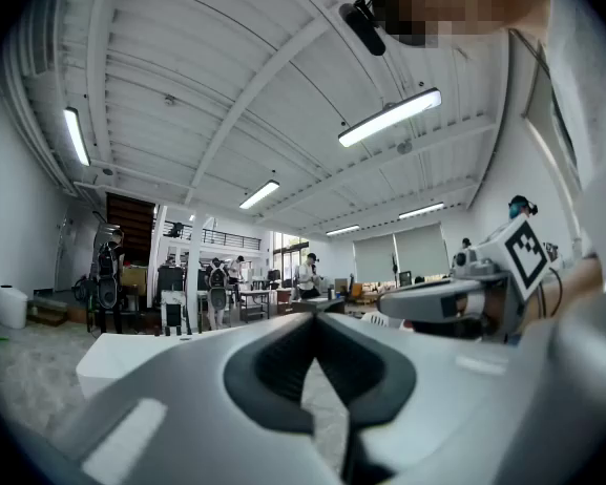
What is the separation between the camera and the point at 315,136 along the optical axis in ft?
5.890

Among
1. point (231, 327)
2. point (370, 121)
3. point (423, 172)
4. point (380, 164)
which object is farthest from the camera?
point (231, 327)

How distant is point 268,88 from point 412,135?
75.37 inches

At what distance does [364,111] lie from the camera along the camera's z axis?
4.534 feet

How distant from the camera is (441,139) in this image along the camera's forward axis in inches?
54.46

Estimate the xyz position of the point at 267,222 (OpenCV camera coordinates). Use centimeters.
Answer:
(-103.3, -58.8, 449.8)

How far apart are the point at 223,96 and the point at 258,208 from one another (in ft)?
9.263

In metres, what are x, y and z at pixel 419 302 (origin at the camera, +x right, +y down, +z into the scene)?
(0.123, 0.066, 0.140)

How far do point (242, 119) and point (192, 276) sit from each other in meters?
3.074

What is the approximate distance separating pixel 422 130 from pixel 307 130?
5.158 ft

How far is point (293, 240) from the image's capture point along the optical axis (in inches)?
217.69

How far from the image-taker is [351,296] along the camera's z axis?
5.246 metres

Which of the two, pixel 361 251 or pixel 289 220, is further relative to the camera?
pixel 361 251

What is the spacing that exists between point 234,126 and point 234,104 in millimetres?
378

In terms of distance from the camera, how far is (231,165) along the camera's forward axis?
88.48 inches

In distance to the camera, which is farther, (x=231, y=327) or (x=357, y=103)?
(x=231, y=327)

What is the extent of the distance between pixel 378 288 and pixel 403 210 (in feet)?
8.916

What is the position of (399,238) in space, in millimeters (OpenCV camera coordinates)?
(3251, -97, 4816)

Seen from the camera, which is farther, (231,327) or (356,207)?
(356,207)

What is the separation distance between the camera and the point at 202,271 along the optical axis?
3311mm

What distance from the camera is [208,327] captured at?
9.264ft

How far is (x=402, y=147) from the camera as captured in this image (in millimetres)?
1493

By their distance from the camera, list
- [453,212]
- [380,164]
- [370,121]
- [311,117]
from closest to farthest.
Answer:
[370,121], [311,117], [380,164], [453,212]
